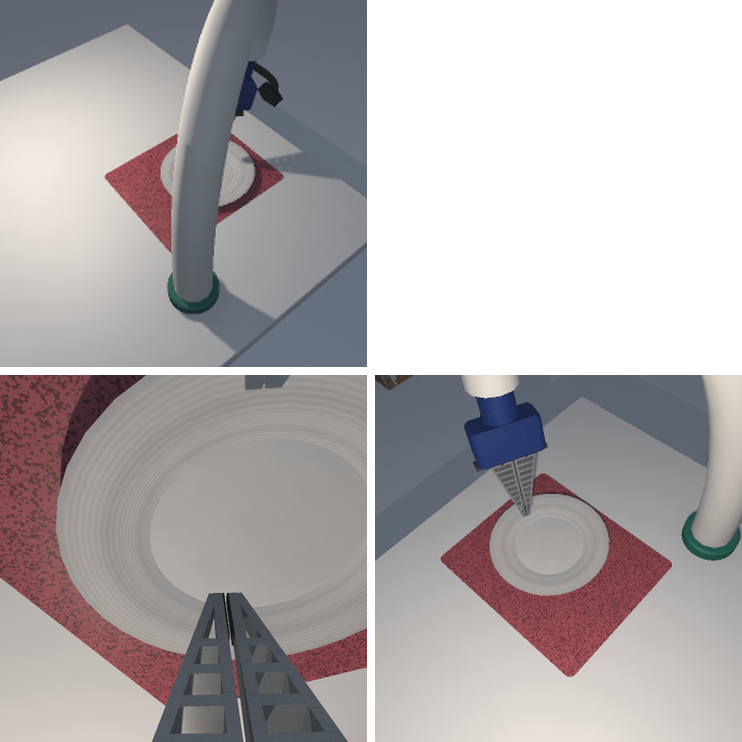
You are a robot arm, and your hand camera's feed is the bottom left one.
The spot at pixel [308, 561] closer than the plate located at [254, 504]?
Nope.

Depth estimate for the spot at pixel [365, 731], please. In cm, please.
38.5 cm.

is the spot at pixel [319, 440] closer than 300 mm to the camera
Yep.

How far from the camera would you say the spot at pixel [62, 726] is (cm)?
36.1 cm.

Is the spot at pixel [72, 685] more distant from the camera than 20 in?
Nope.

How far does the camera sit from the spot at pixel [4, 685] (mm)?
301 mm.

